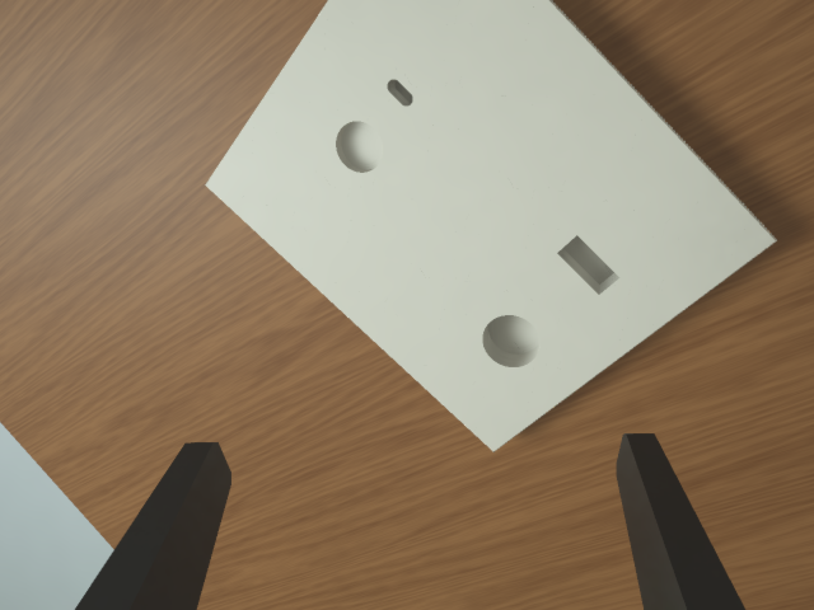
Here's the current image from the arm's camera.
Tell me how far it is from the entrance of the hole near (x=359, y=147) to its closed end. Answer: 5 mm
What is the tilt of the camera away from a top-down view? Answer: 30 deg
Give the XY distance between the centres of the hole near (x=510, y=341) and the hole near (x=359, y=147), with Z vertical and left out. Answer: 99 mm
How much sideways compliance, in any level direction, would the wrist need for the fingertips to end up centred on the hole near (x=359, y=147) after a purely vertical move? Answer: 75 mm
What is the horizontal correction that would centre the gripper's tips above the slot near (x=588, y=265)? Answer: 29 mm
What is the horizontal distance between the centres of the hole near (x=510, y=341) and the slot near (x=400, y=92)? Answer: 108 mm
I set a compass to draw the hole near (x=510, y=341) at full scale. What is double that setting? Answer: 24 mm
